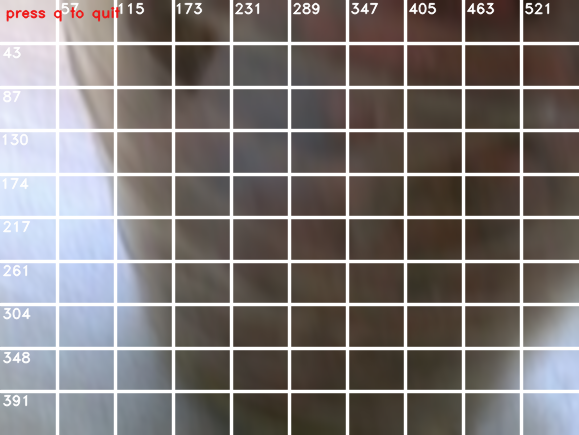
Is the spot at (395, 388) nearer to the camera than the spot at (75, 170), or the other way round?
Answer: spot at (395, 388)
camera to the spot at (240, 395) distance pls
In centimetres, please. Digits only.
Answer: 11.5
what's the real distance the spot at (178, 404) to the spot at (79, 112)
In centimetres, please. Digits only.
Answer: 5.0
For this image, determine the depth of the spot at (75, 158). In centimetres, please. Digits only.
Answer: 13.9
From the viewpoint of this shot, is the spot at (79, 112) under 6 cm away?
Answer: Nope
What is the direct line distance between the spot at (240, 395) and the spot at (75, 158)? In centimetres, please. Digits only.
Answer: 4.9
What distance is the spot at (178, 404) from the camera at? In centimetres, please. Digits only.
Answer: 12.4
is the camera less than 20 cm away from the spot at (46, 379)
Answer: Yep
